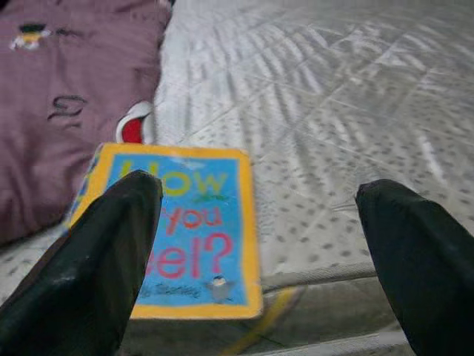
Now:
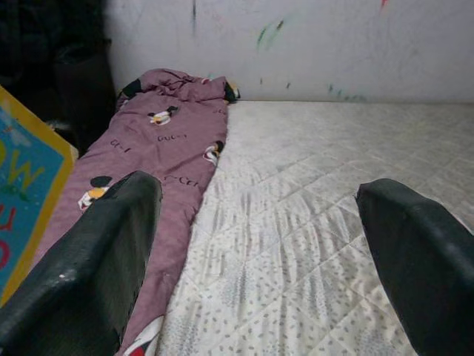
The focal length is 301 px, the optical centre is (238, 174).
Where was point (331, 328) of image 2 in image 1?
[327, 96]
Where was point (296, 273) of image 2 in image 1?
[282, 69]
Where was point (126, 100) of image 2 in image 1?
out of view
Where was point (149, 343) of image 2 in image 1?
[142, 116]
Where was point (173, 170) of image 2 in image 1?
[123, 12]
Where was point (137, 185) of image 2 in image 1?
on the gripper
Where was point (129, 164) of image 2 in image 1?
[66, 12]
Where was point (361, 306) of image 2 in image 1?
[350, 81]
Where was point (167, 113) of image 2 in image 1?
out of view
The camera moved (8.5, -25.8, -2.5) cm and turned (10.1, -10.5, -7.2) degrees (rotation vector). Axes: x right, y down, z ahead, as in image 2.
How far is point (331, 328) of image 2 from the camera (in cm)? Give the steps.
In image 1: (327, 96)
Lens distortion: small
Without the rotation = (327, 96) rotated by (-10.1, 10.5, 7.2) degrees = (394, 163)
Disparity in y = 163 - 328 = -165 px
Pixels from centre = 163 - 174 = -11 px
Depth = (focal length × move down - pixels from centre × move ahead) / disparity = (301 × (-25.8) - (-11) × (-2.5)) / (-165) = (-7765.8 - 27.5) / (-165) = -7793.3 / (-165) = 47.2 cm
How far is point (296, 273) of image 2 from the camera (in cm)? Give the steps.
In image 1: (282, 69)
Lens distortion: small
Without the rotation = (282, 69) rotated by (-10.1, 10.5, 7.2) degrees = (347, 132)
Disparity in y = 132 - 273 = -141 px
Pixels from centre = 132 - 174 = -42 px
Depth = (focal length × move down - pixels from centre × move ahead) / disparity = (301 × (-25.8) - (-42) × (-2.5)) / (-141) = (-7765.8 - 105) / (-141) = -7870.8 / (-141) = 55.8 cm
